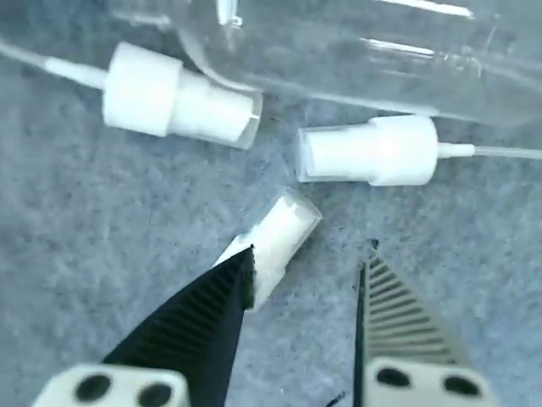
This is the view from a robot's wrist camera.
Figure out whether point (70, 52) or point (377, 214) is nearer the camera. -> point (70, 52)
Quick one: depth of point (393, 391) in inches? Number only. -> 2.8
Relative to the camera, is point (285, 211) farther off than point (453, 259)? -> Nope
